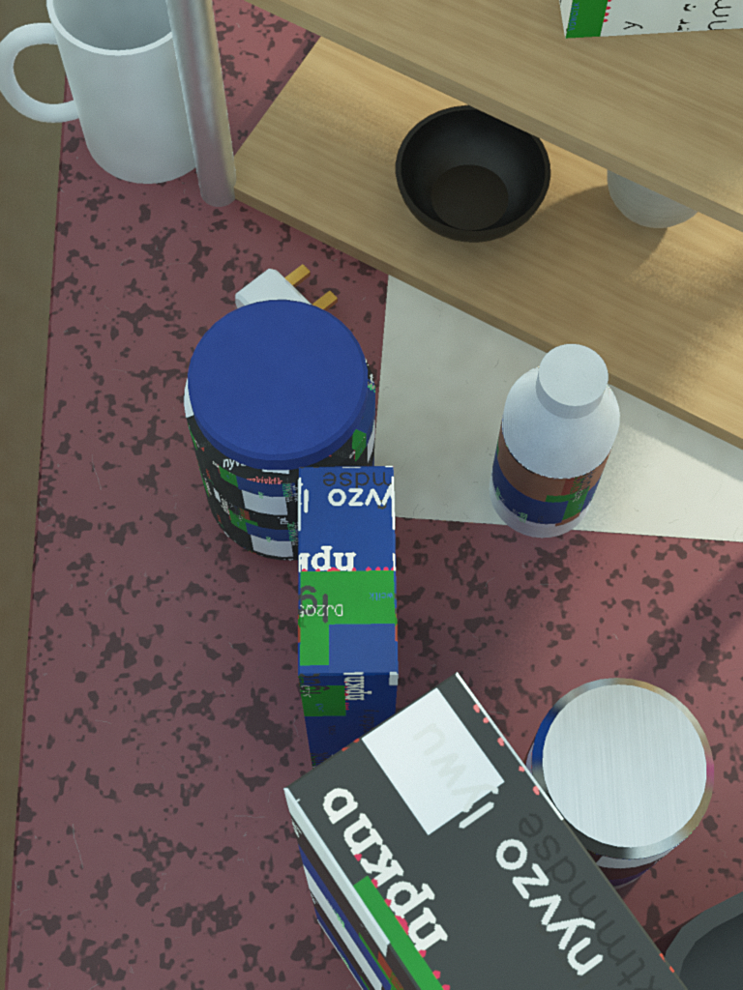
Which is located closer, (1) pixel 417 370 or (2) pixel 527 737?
(2) pixel 527 737

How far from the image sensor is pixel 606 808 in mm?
591

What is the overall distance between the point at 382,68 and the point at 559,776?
444 millimetres

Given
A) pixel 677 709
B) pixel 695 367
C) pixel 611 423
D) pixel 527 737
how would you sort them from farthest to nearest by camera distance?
pixel 695 367
pixel 527 737
pixel 611 423
pixel 677 709

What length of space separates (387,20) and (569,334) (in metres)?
0.208

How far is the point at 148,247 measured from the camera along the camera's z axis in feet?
2.680

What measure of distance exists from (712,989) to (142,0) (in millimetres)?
577

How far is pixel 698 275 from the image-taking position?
0.798 metres

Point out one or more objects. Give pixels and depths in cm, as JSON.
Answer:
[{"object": "can", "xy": [624, 771], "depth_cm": 59.7}, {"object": "box", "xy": [346, 603], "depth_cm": 55.4}]

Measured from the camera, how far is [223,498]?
0.691 metres

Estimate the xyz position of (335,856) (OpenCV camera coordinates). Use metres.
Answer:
(-0.009, 0.095, 0.388)

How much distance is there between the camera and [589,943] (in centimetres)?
38.0

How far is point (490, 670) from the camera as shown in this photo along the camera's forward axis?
72.6cm

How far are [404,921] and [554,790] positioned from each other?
222mm

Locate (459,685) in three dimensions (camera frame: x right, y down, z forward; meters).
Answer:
(0.024, 0.052, 0.406)

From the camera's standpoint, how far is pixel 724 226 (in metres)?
0.810

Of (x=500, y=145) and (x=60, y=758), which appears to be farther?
(x=500, y=145)

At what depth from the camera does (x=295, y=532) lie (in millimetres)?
705
